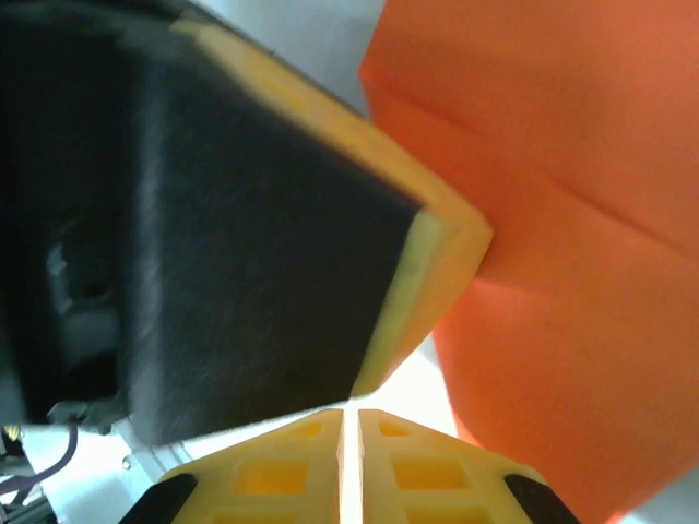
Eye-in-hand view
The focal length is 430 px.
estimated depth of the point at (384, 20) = 3.6 in.
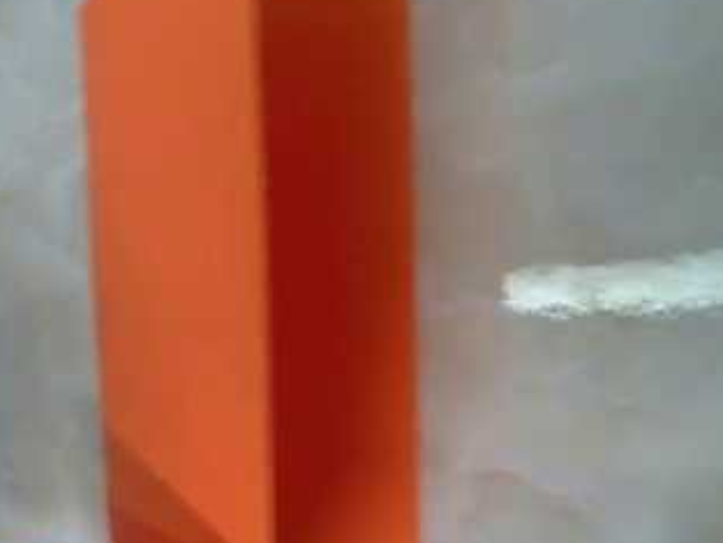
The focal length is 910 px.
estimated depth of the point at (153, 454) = 7.4 in.
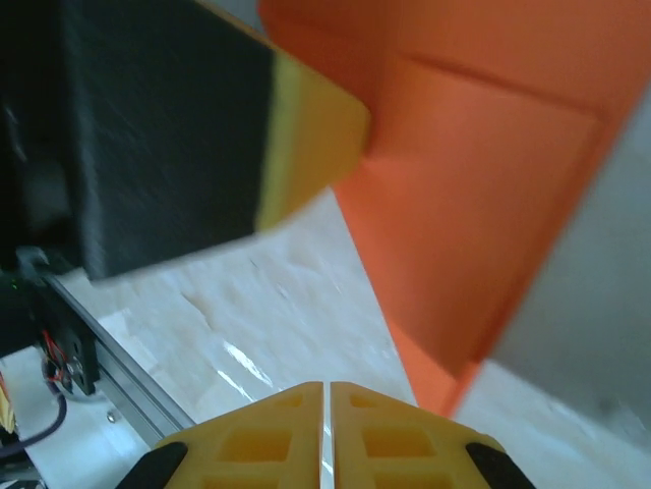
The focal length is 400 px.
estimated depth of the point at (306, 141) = 3.2 in.
